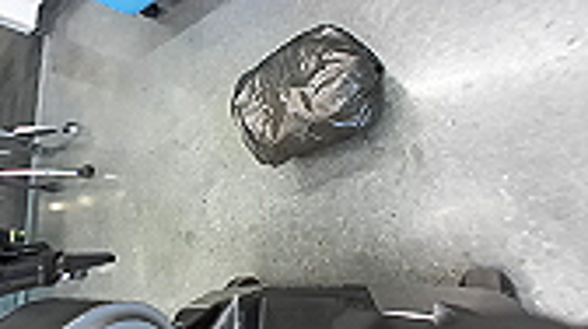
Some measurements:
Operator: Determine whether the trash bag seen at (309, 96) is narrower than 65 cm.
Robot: Yes
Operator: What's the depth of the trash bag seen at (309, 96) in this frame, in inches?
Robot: 25.1 in
